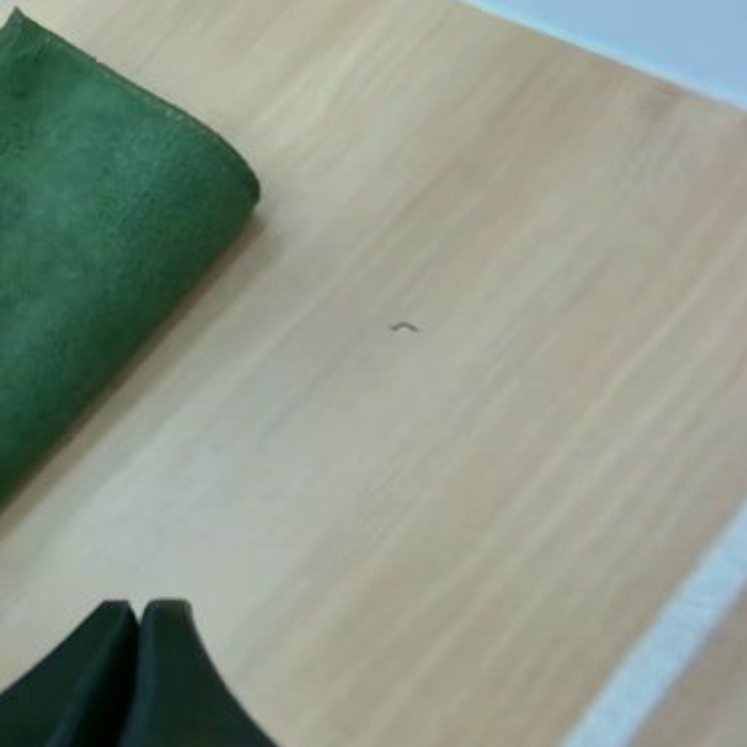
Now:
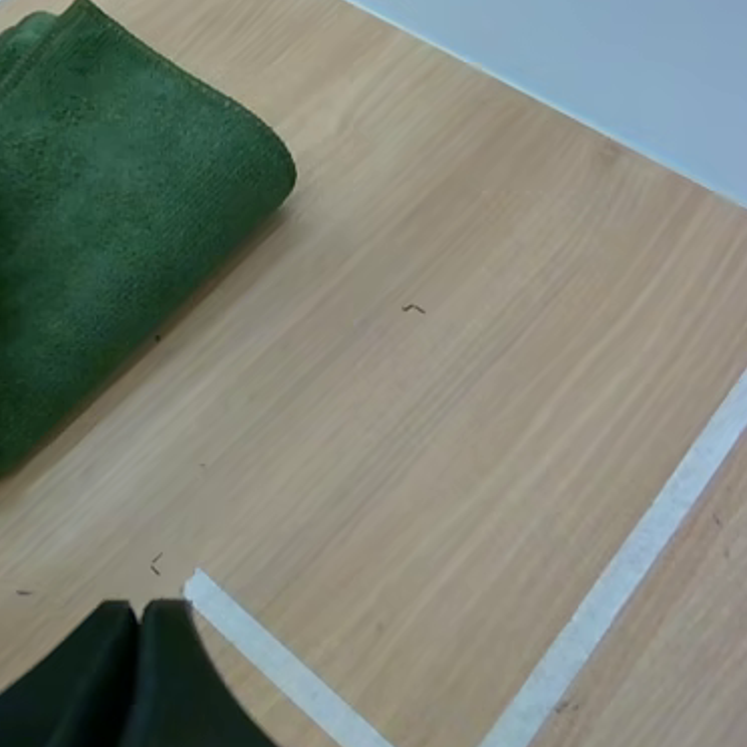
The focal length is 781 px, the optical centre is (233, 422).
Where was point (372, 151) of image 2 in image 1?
[363, 135]
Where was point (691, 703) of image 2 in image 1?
out of view
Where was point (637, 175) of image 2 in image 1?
[700, 124]
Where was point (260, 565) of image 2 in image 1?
[214, 651]
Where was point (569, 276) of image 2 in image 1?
[602, 268]
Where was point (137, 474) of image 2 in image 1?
[89, 546]
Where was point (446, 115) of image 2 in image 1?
[454, 78]
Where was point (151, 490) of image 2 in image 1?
[102, 564]
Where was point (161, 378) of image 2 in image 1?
[118, 432]
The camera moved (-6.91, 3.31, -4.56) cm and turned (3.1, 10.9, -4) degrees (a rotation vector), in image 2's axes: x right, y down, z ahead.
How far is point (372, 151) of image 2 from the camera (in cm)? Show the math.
In image 1: (363, 135)
Lens distortion: small
Without the rotation = (363, 135) rotated by (-3.1, -10.9, 4) degrees = (230, 190)
Parallax in x = 230 - 372 = -142 px
Pixels from centre = 230 - 233 = -3 px
Depth = (focal length * move right - pixels from centre * move ahead) / parallax = (781 * (-6.91) - (-3) * (-4.56)) / (-142) = (-5396.71 - 13.68) / (-142) = -5410.39 / (-142) = 38.1 cm
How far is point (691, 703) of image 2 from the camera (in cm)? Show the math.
In image 1: out of view, so can't triangulate
Depth by eye ≈ 26.1 cm
